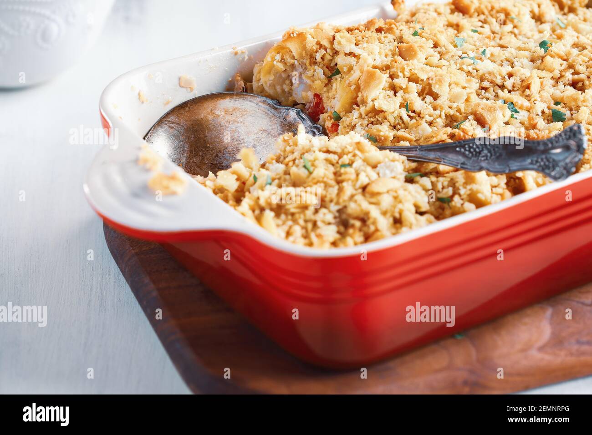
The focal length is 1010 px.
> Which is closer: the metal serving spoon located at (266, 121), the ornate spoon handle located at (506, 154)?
The ornate spoon handle is closest.
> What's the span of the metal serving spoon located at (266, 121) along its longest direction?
Estimated 22.4 cm.
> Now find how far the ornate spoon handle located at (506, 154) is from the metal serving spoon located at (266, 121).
Approximately 14.6 cm.
